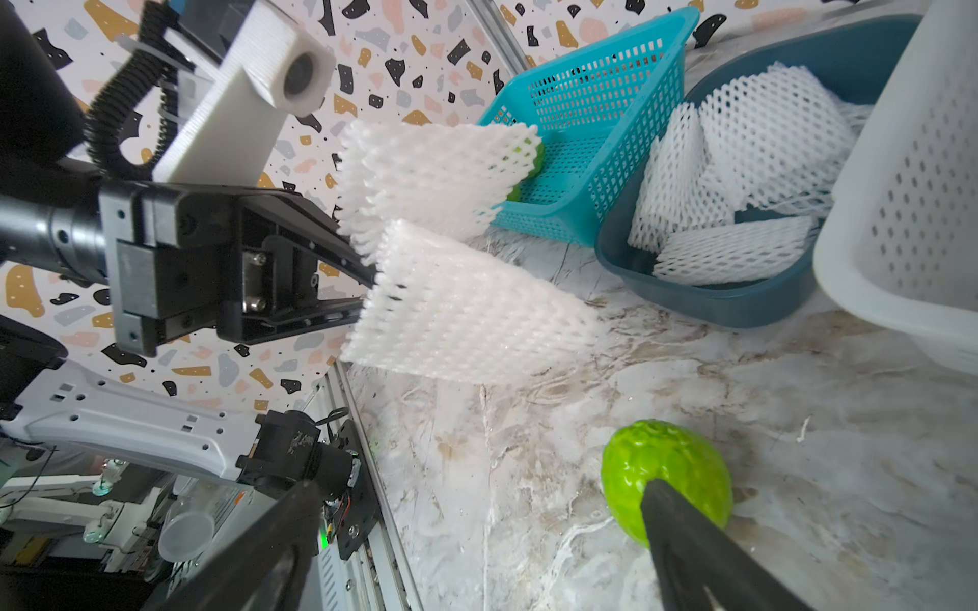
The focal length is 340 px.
In the end effector's frame, what displacement reaches the white basket at (881, 240)? No need to be exact. Spell it out.
Eight inches right, then one inch up, then four inches forward

Distance the end effector must still advance to draw level with the fruit at (653, 448)? No need to be exact. Spell it out.
Three inches

Identify whether the fruit at (653, 448) is left or right of the gripper in the image.
Right

